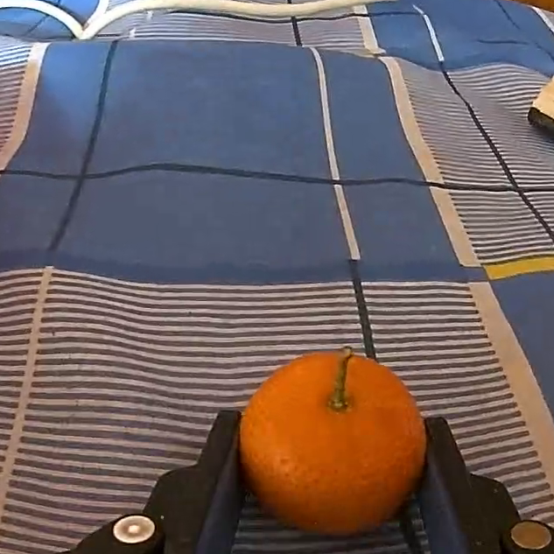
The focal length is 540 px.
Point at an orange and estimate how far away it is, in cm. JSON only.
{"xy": [333, 440], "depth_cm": 9.3}
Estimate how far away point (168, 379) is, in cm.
12.9
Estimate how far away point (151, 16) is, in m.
0.244
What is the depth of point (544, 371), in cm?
14.5
